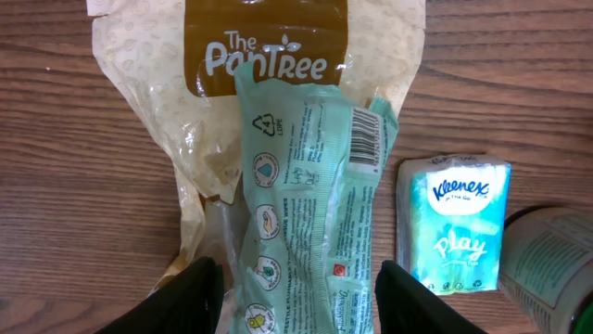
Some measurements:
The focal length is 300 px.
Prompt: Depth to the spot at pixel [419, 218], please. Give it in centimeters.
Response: Looks like 15.5 centimeters.

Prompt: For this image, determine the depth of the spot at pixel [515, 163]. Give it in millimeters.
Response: About 173 millimeters.

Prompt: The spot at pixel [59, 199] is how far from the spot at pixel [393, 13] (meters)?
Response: Roughly 0.215 meters.

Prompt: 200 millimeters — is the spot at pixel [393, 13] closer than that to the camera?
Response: Yep.

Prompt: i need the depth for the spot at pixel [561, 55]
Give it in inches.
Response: I'd say 6.2 inches.

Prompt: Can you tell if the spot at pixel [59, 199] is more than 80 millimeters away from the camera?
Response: Yep.

